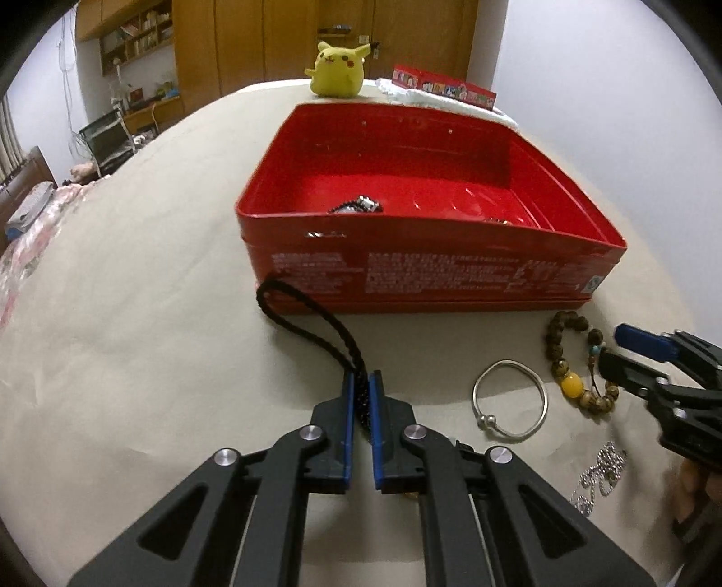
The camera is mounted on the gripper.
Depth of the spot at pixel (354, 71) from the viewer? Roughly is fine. Looks like 0.47 meters.
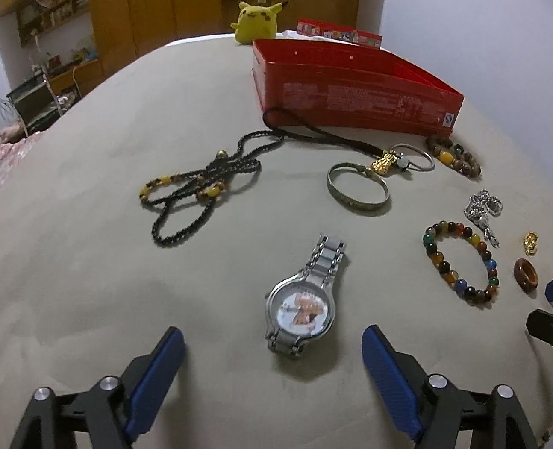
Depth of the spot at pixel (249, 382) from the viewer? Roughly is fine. Looks like 0.10 meters.
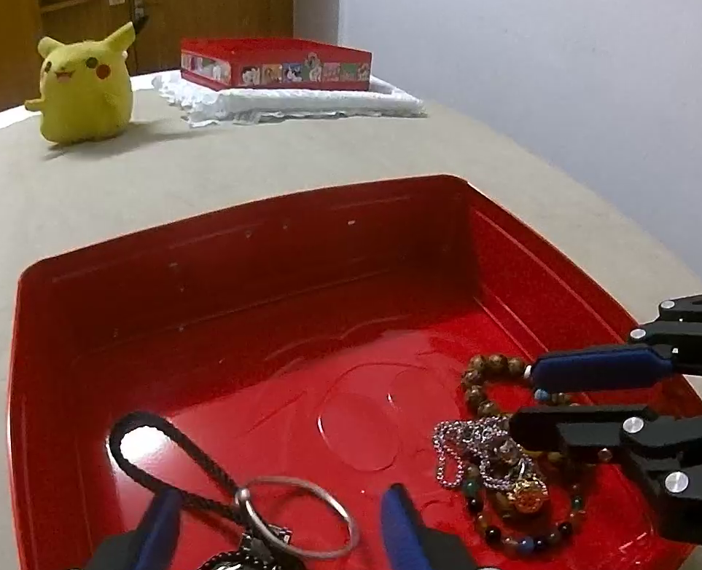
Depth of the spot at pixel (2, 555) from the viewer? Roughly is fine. Looks like 0.12 meters.
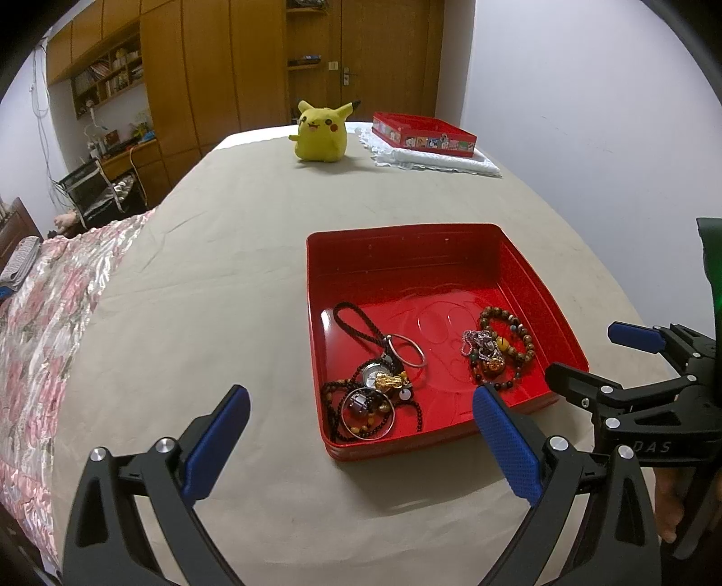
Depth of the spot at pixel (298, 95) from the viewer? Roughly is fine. Looks like 1.68 meters.
